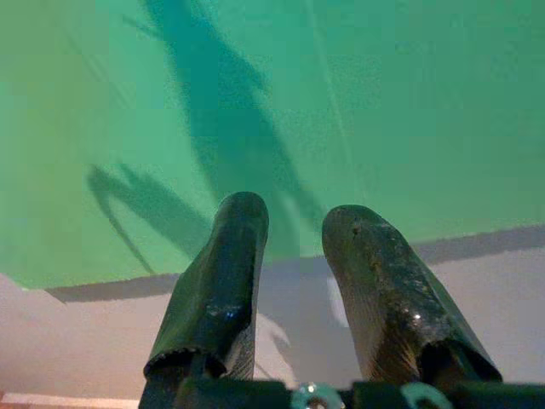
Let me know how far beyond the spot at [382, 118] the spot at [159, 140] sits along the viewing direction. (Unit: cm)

2.8 cm

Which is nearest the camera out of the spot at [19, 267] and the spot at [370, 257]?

The spot at [370, 257]

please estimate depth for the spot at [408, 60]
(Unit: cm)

14.9 cm

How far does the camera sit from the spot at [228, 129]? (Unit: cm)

18.5 cm

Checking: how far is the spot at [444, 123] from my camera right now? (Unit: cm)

16.5 cm

